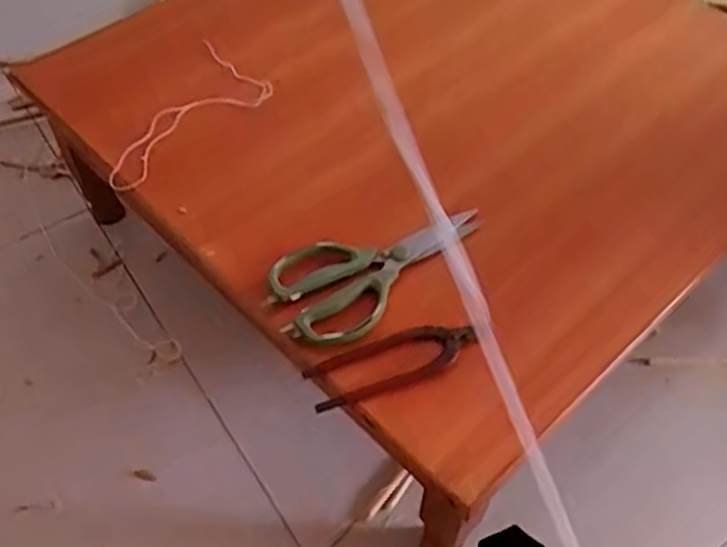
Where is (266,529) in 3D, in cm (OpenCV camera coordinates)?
(-10.3, 27.0, 77.8)

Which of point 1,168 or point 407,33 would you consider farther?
point 1,168

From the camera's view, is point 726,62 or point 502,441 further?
point 726,62

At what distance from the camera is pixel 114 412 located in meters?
0.869

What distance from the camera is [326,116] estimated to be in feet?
2.497

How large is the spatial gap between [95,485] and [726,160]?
74.4cm

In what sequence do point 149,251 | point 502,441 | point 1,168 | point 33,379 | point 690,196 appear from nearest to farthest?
point 502,441
point 690,196
point 33,379
point 149,251
point 1,168

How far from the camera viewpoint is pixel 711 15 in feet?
2.908

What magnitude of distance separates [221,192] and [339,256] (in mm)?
148

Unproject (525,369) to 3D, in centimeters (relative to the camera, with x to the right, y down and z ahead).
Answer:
(13.4, 7.9, 60.9)

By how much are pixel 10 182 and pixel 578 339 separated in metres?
0.983

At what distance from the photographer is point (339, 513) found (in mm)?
779

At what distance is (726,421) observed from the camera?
2.736 ft

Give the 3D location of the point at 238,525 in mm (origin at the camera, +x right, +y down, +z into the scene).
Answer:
(-132, 267, 780)

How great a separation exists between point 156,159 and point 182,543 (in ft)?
1.359

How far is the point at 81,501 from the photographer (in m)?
0.800

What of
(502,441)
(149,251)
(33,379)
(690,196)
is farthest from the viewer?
(149,251)

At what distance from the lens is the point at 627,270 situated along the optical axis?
0.678 metres

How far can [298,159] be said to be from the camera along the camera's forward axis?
73.3 cm

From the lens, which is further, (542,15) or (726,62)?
(542,15)

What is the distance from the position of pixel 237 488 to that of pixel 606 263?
450 millimetres

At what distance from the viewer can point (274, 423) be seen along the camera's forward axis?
0.823 metres

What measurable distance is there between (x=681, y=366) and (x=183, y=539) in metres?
0.599
